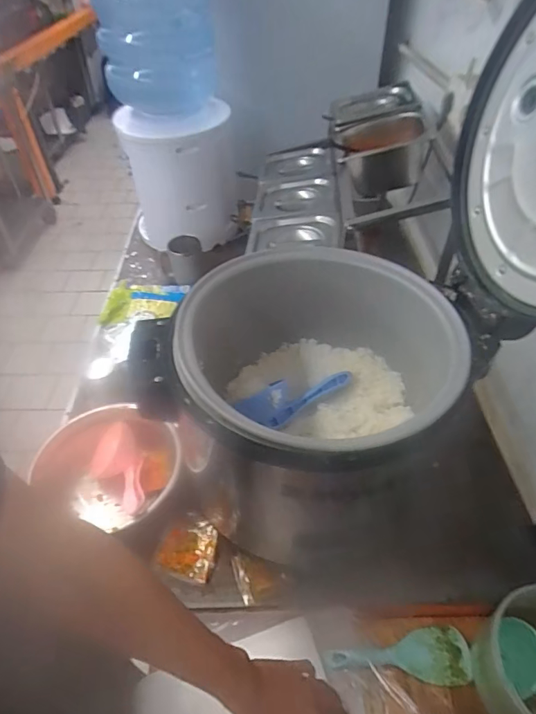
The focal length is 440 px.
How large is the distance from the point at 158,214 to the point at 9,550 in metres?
1.03

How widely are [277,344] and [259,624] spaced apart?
1.388ft

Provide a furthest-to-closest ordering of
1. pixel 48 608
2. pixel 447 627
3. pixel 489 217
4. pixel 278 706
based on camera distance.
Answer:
pixel 447 627
pixel 489 217
pixel 278 706
pixel 48 608

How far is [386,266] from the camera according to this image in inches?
24.75

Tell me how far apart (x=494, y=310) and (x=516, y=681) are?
0.48m

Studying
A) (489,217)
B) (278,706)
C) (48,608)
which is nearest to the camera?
(48,608)

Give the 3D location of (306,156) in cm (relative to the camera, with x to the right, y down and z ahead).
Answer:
(8.9, -46.8, 103.3)

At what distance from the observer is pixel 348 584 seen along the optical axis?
0.62 m

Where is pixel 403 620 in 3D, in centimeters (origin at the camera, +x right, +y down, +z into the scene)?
(19.4, 37.8, 63.7)

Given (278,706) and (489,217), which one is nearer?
(278,706)

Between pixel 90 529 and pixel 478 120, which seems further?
pixel 478 120

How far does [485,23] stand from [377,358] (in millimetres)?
627

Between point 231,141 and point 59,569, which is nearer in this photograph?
point 59,569

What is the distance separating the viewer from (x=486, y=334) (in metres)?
0.54

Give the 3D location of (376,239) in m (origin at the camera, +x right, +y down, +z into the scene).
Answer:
(0.285, -0.309, 1.168)

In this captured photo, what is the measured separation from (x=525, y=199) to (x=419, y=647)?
1.938ft

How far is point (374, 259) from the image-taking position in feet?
2.08

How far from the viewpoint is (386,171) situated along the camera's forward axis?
833 mm

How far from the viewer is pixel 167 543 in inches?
26.25

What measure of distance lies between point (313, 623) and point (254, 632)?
0.279ft

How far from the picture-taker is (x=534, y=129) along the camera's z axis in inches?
18.65

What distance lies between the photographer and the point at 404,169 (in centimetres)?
81.8

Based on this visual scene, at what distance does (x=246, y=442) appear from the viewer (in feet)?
1.46
